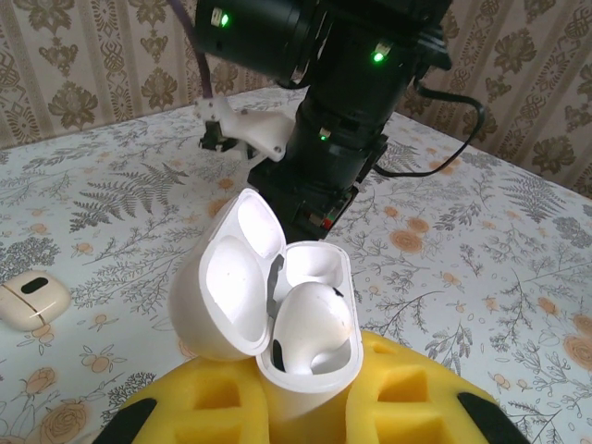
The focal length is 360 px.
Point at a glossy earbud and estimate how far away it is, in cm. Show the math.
Position in the image: (314, 319)
Edges: (282, 305), (330, 353)
Apparent size = sqrt((330 - 282)^2 + (353 - 305)^2) = 68 px
Real size: about 1.3 cm
Distance from the camera = focal length * real size / apparent size = 360 * 1.3 / 68 = 6.9 cm
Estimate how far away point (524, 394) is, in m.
0.303
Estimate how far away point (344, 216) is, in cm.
45.7
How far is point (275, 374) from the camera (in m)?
0.064
